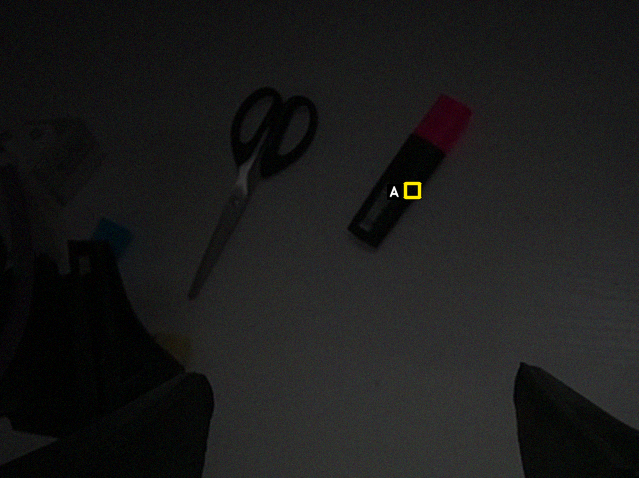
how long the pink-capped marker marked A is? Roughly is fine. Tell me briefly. Best guess, 11 cm.
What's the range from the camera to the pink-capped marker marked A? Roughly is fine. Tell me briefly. Estimated at 41 cm.
